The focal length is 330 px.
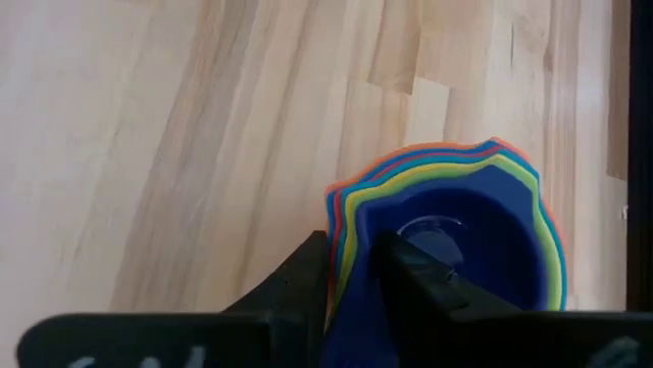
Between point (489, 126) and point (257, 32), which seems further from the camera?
point (489, 126)

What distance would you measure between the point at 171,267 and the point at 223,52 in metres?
0.096

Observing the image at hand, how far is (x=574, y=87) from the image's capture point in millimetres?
193

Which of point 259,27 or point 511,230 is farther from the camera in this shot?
point 259,27

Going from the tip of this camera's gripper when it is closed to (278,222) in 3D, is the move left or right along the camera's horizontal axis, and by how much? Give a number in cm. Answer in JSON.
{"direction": "left", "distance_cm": 3.1}

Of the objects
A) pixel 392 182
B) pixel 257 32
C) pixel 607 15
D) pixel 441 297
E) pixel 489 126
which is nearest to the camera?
pixel 441 297

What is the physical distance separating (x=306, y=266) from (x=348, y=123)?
9.6 centimetres

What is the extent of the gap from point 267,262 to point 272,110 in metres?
0.068

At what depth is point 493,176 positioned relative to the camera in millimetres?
105

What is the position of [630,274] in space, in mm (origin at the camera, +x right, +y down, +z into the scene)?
(175, 50, 187)

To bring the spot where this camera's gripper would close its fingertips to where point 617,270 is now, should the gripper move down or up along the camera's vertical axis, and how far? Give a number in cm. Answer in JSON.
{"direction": "down", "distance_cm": 2.9}

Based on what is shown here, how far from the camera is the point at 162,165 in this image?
138 millimetres

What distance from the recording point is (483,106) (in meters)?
0.177

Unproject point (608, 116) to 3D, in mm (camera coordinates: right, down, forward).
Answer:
(170, -42, 196)

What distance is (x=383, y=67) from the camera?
16.6 cm

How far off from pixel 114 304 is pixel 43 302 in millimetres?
25

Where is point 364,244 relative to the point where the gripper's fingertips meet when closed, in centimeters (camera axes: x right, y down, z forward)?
(0.1, -0.2, -1.7)

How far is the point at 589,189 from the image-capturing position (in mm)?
187

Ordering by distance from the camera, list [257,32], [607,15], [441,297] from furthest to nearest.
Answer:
1. [607,15]
2. [257,32]
3. [441,297]

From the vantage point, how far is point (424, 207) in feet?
0.339

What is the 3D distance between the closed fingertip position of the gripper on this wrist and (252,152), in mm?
66

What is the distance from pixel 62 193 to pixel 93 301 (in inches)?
1.73

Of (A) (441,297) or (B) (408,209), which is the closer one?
(A) (441,297)

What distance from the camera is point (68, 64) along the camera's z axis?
0.134 m

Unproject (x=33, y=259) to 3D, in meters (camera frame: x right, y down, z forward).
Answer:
(-0.111, 0.028, 0.125)

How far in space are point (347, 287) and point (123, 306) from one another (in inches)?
3.82

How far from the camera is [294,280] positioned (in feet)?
0.228
